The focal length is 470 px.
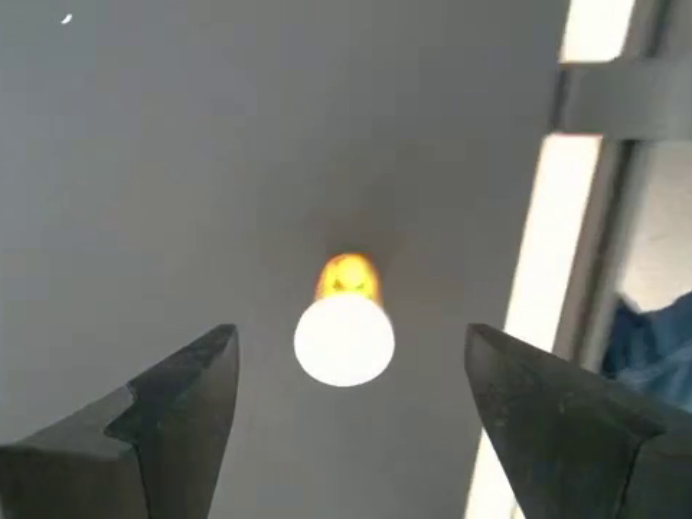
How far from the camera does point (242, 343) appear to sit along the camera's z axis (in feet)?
0.672

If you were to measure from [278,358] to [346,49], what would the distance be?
0.129 metres

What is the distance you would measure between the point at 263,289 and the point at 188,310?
36mm

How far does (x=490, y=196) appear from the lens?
0.186 metres

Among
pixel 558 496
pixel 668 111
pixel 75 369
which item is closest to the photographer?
pixel 558 496

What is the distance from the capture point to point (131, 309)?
0.659 feet

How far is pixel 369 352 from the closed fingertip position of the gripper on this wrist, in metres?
0.037

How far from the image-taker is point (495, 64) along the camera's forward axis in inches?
6.80

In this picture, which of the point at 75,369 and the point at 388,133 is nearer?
the point at 388,133

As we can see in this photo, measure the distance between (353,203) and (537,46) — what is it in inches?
3.35

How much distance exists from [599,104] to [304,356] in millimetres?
134

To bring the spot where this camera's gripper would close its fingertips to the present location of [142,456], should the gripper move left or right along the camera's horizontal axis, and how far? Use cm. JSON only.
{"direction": "left", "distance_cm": 2.7}

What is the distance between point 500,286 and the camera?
0.196 metres

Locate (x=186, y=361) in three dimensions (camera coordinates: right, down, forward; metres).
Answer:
(-0.028, 0.018, 0.080)

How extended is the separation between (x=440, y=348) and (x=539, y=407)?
0.128 meters

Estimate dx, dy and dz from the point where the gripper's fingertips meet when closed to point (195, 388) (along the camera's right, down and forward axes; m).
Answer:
(-0.025, 0.001, -0.036)

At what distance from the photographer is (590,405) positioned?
6.8cm

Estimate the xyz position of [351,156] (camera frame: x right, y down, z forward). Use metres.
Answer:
(0.001, -0.040, 0.182)

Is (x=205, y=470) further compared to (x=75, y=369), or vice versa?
(x=75, y=369)

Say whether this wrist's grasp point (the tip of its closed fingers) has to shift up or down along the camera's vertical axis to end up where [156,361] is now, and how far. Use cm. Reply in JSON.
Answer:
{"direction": "down", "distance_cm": 2.7}

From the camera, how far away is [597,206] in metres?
0.187

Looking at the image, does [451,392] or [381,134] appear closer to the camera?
[381,134]

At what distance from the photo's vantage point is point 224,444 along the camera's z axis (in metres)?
0.092

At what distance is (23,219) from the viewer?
0.623 ft

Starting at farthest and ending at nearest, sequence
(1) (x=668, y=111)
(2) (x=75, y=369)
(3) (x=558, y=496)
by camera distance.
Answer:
(2) (x=75, y=369)
(1) (x=668, y=111)
(3) (x=558, y=496)

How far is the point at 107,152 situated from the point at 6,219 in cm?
5.7

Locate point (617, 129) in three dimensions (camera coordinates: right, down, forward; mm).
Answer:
(95, -46, 172)
